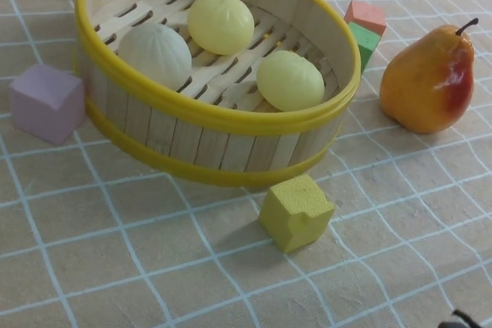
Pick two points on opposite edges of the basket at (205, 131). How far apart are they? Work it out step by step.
True size ≈ 19.5 cm
Edge pixels: (85, 92), (354, 92)
Apparent size = 354 − 85 = 269 px
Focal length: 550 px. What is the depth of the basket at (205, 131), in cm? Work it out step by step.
Distance = focal length × true size ÷ apparent size = 550 × 19.5 ÷ 269 = 39.9 cm
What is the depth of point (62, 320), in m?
0.30
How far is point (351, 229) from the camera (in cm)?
40.8
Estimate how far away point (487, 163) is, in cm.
51.3
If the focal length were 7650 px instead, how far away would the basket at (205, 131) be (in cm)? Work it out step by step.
Distance = focal length × true size ÷ apparent size = 7650 × 19.5 ÷ 269 = 554.6 cm
